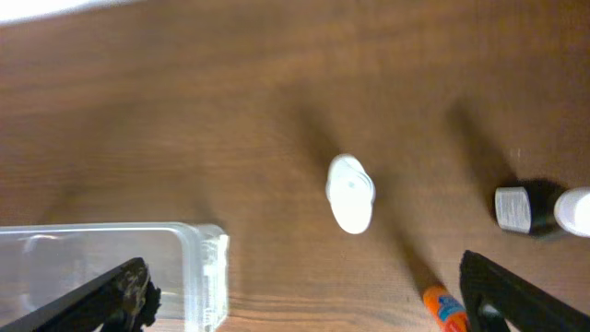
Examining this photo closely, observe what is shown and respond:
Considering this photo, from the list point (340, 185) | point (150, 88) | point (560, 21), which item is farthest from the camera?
point (150, 88)

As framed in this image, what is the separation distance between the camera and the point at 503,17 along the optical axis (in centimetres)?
31.9

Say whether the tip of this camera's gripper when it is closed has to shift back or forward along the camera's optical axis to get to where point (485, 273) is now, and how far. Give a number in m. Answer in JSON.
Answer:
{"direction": "back", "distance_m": 0.018}

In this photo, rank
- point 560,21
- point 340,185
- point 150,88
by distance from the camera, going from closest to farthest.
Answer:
1. point 340,185
2. point 560,21
3. point 150,88

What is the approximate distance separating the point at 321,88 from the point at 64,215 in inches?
14.89

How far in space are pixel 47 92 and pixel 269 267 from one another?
15.90 inches

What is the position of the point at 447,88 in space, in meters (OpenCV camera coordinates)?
(0.168, -0.082, 0.322)

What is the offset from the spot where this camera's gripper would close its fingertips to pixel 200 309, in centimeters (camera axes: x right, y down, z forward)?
(-8.1, 9.3, 16.7)

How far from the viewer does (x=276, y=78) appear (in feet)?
1.19

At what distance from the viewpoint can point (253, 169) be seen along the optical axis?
35.4 cm

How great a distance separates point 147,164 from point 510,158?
1.364ft

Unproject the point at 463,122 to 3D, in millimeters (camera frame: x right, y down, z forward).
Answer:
(182, -45, 316)

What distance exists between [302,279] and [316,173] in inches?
4.67

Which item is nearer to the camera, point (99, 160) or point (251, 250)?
point (251, 250)

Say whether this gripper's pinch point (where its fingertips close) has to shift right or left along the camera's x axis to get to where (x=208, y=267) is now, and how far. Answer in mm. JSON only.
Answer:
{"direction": "left", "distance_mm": 81}

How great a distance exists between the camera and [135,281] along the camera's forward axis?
8.4cm

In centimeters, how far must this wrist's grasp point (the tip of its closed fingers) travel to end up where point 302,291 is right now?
25.7

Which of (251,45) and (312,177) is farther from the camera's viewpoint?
(251,45)

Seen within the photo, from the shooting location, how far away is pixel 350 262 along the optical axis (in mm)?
323

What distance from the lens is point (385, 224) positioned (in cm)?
32.0

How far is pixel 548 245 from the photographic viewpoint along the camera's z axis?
0.949ft

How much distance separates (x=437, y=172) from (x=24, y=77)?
1.896ft

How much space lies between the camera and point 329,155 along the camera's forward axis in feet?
1.11

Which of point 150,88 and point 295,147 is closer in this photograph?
point 295,147

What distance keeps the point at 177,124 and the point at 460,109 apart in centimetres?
33.2

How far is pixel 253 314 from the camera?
0.34 metres

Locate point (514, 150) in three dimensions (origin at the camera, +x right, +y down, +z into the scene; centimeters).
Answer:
(22.8, -1.4, 30.3)
